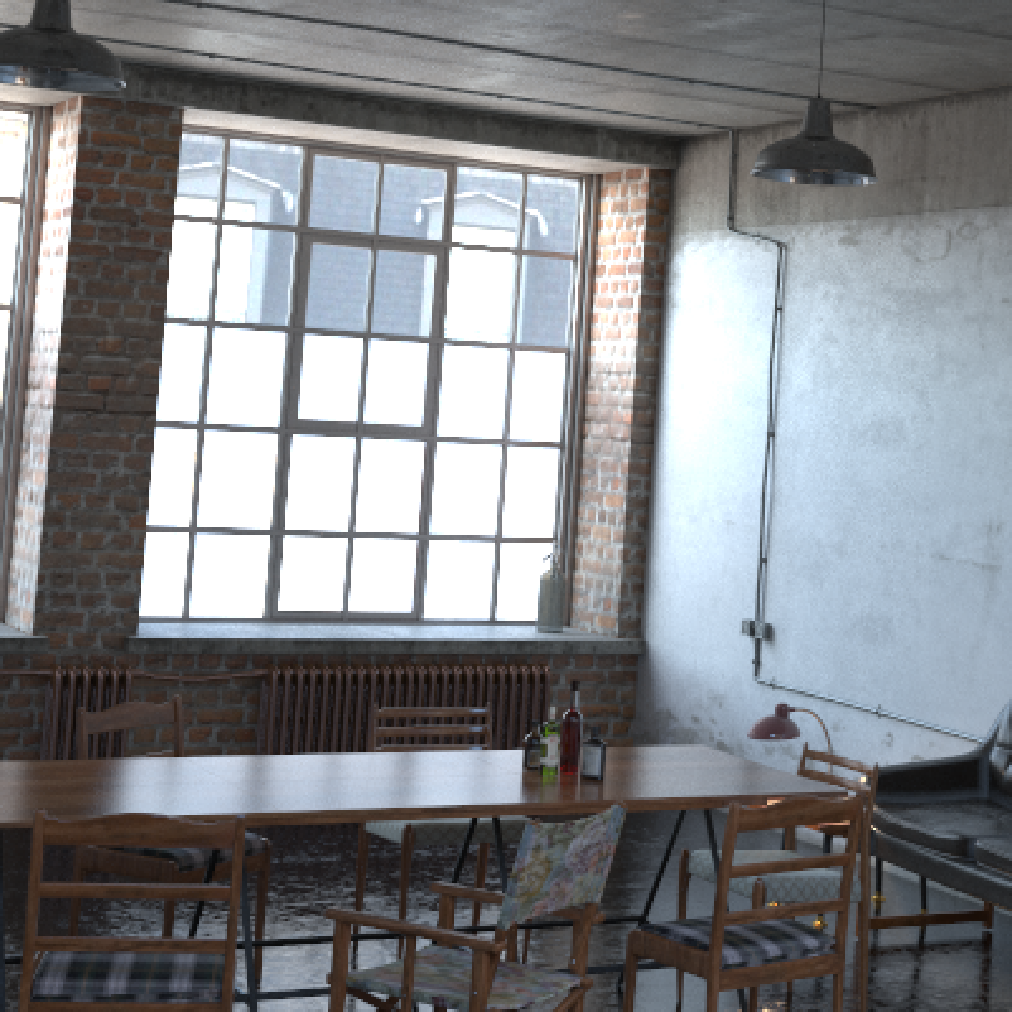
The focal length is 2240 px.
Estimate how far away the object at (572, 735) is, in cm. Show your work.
Edges: (571, 680), (570, 778)
Real size ≈ 34.8 cm
Apparent size = sqrt((571 - 570)^2 + (778 - 680)^2) = 98 px
Depth = focal length * real size / apparent size = 2240 * 34.8 / 98 = 795.4 cm
